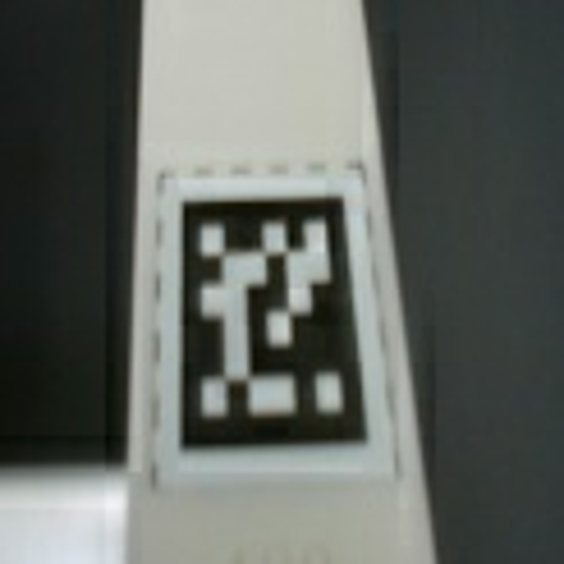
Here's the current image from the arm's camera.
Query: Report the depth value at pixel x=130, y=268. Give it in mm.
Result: 219 mm
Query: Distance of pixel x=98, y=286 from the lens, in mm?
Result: 216 mm
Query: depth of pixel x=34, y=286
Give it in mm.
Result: 213 mm
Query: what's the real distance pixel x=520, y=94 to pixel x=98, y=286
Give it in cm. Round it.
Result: 14 cm
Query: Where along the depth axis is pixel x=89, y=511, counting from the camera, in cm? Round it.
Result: 21 cm
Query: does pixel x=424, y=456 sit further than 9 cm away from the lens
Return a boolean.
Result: True
